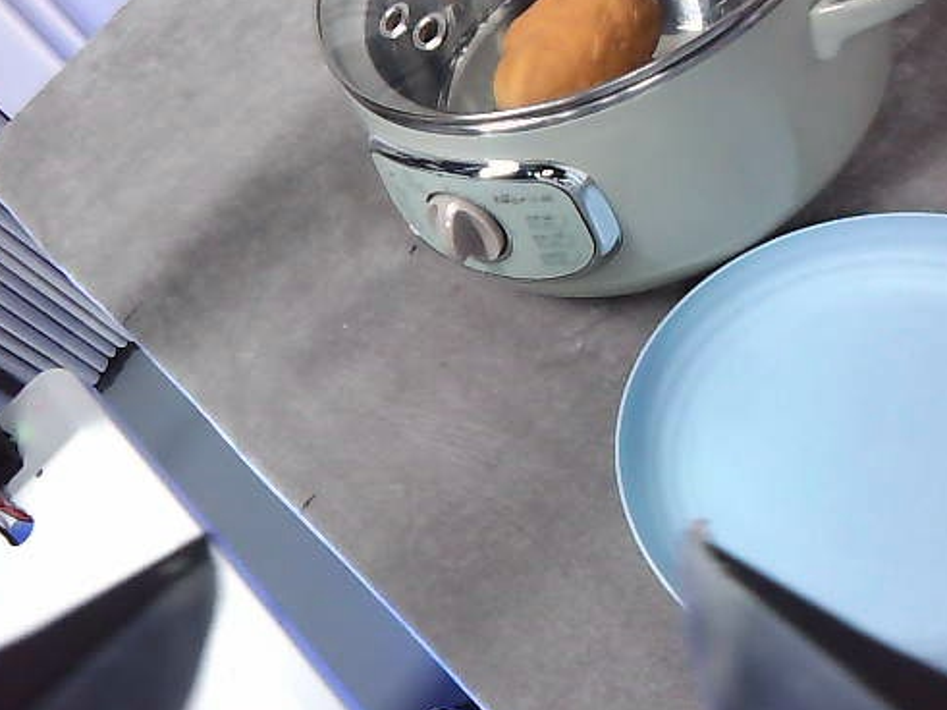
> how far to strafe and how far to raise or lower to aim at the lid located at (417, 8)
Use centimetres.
1.6 cm left; 9.1 cm up
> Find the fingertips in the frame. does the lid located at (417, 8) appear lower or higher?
higher
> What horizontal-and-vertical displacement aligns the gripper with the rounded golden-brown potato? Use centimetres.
6.3 cm right; 8.1 cm up
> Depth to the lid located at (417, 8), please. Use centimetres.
44.6 cm
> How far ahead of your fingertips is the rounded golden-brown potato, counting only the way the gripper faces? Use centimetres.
29.6 cm
